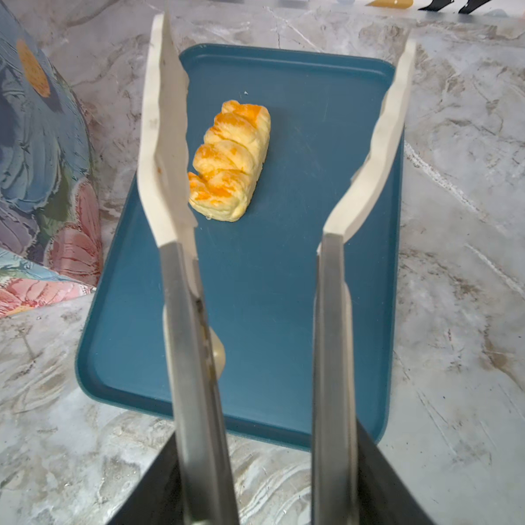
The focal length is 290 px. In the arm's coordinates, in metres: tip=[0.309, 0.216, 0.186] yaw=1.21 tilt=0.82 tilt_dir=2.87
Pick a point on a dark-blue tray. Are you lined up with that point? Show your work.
Dark-blue tray: pixel (266, 327)
Where the gripper would land, going straight down: (284, 395)
Offset right in the picture ~ -0.015 m
Offset up in the picture ~ 0.053 m
Picture right, in the arm's axes = (cos(yaw), sin(yaw)) = (cos(1.21), sin(1.21)) = (0.353, 0.936)
Picture up, in the arm's axes = (-sin(yaw), cos(yaw)) = (-0.936, 0.353)
Move = offset right * picture right + offset up * picture up = -0.015 * (0.353, 0.936) + 0.053 * (-0.936, 0.353) = (-0.055, 0.005) m
Goal = tip + move = (0.309, 0.216) + (-0.055, 0.005) = (0.254, 0.221) m
Length of the move = sqrt((-0.055)**2 + 0.005**2) = 0.055 m
Lined up (within 0.02 m)? 0.055 >= 0.02, so no
